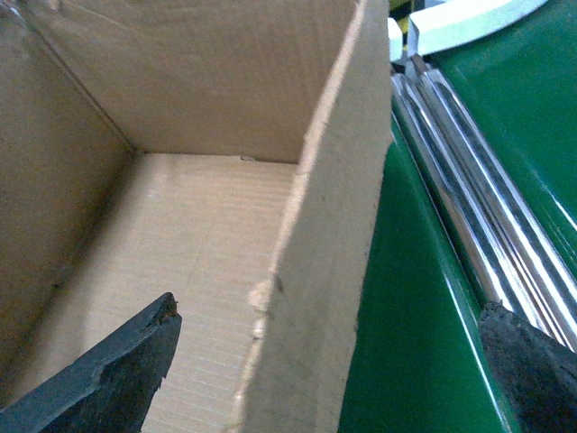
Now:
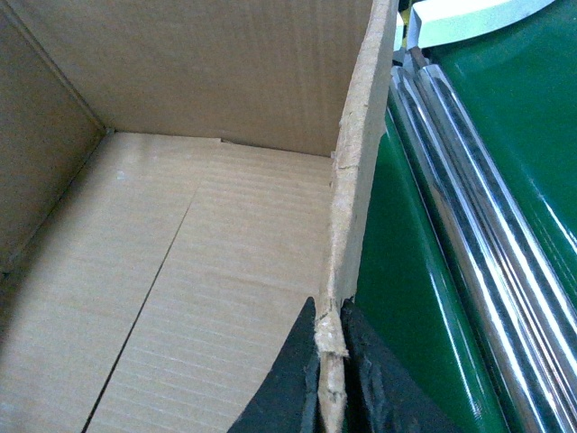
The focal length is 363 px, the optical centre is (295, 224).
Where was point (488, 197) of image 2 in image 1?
[493, 191]
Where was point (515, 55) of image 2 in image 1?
[512, 54]
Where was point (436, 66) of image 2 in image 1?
[437, 70]
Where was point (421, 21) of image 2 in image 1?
[418, 30]
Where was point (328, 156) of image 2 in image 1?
hidden
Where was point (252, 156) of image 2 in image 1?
[270, 169]
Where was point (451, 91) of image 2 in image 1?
[452, 93]
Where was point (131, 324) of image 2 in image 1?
hidden
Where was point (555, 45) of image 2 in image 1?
[552, 41]
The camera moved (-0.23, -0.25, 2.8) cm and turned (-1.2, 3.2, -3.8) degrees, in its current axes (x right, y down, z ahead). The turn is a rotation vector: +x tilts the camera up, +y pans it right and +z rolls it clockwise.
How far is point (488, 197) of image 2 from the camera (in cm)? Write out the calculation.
Same point in image 1: (493, 191)
Lens distortion: small
Without the rotation = (493, 191) rotated by (1.2, -3.2, 3.8) degrees = (470, 197)
Parallax in x = 470 − 488 = -18 px
Pixels from centre = 470 − 295 = 175 px
Depth = (focal length × move right − pixels from centre × move ahead) ÷ parallax = (363 × (-0.23) − 175 × 2.8) ÷ (-18) = (-83.49 − 490) ÷ (-18) = -573.49 ÷ (-18) = 31.9 cm
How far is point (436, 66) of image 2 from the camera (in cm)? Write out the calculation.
Same point in image 1: (437, 70)
Lens distortion: small
Without the rotation = (437, 70) rotated by (1.2, -3.2, 3.8) degrees = (425, 73)
Parallax in x = 425 − 436 = -11 px
Pixels from centre = 425 − 295 = 130 px
Depth = (focal length × move right − pixels from centre × move ahead) ÷ parallax = (363 × (-0.23) − 130 × 2.8) ÷ (-11) = (-83.49 − 364) ÷ (-11) = -447.49 ÷ (-11) = 40.7 cm
